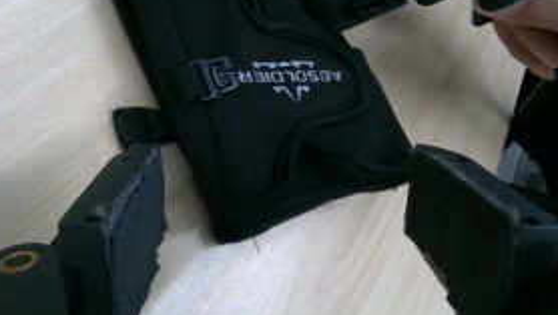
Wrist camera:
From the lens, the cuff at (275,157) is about 14.1 cm away.
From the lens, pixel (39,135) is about 12.0 cm away.
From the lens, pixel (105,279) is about 6.4 cm away.
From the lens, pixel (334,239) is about 17.6 cm away.
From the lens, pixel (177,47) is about 13.7 cm away.
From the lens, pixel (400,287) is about 19.0 cm away.
